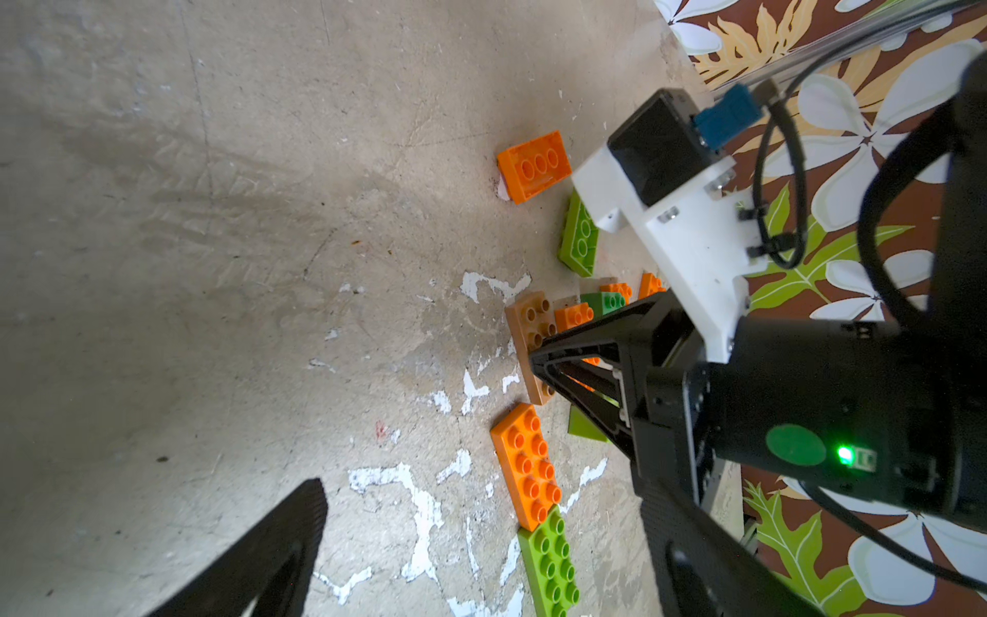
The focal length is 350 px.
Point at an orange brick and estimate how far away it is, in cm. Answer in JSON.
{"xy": [518, 442], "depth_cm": 20.5}
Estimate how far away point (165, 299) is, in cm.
11.3
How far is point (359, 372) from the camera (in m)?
0.154
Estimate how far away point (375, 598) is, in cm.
15.2
